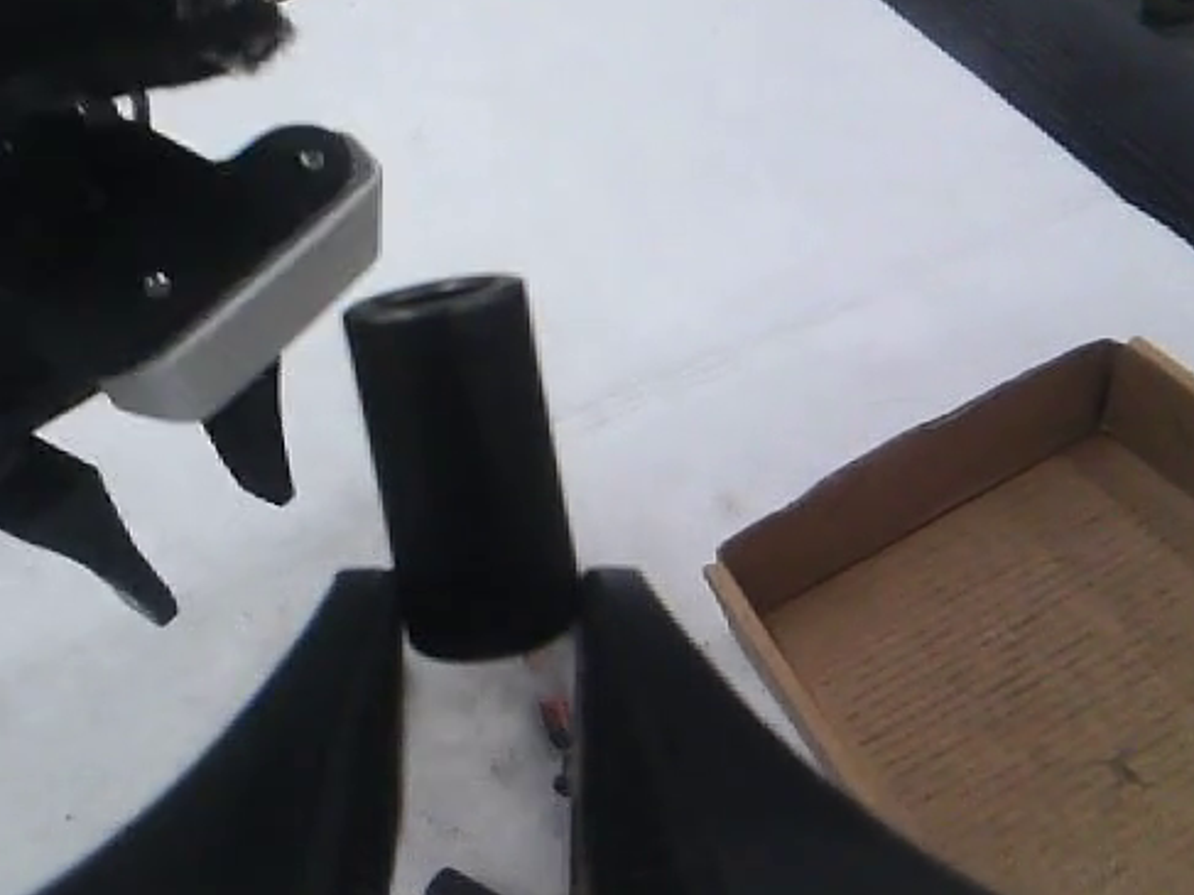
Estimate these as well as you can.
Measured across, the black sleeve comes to 17 mm.
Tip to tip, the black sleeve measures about 36 mm.
